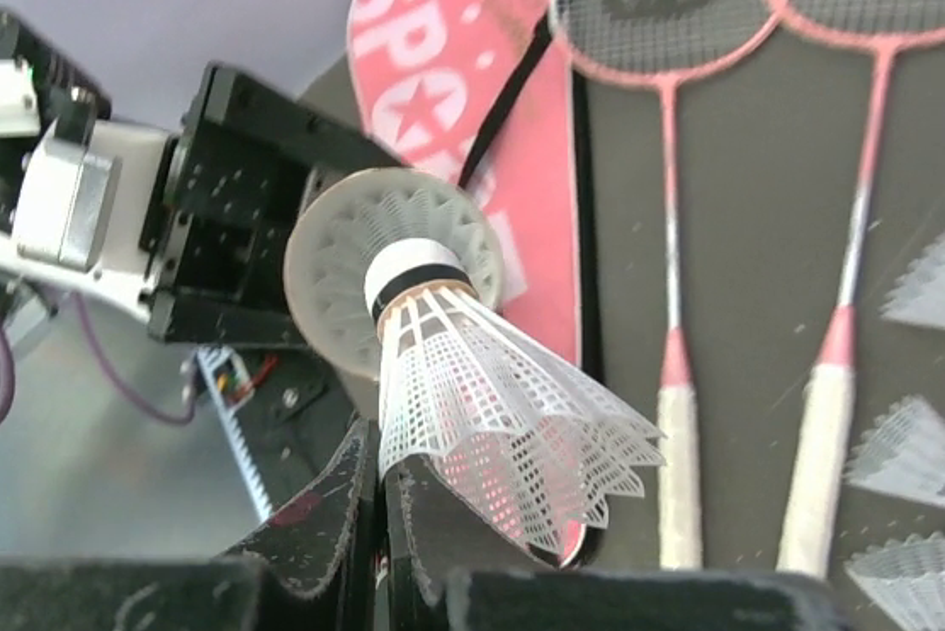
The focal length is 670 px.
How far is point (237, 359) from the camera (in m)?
0.68
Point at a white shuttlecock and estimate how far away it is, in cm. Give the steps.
Position in the image: (898, 461)
Endpoints: (894, 495), (917, 397)
Size in pixels = √((917 - 894)² + (495 - 397)²) = 101 px
Actual size ≈ 6.4 cm
Distance = focal length · actual size / size in pixels = 670 · 6.4 / 101 = 42.5 cm
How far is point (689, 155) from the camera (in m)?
0.54
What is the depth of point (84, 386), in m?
0.78
